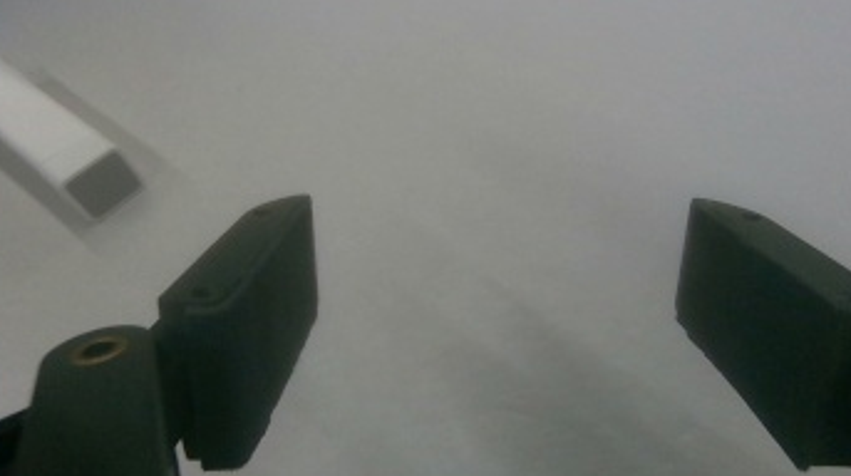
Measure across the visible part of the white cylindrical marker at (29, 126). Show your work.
True span ≈ 1.9 cm
Edge pixels: (13, 148), (50, 99)
Apparent span = √((50 - 13)² + (148 - 99)²) = 61 px
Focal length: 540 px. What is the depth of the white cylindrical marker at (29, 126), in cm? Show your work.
Depth = focal length · true span / apparent span = 540 · 1.9 / 61 = 16.8 cm
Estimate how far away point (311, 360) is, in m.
0.139
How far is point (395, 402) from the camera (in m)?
0.132
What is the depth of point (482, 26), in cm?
21.6
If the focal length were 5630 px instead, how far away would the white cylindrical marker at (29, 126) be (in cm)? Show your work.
Depth = focal length · true span / apparent span = 5630 · 1.9 / 61 = 175.4 cm
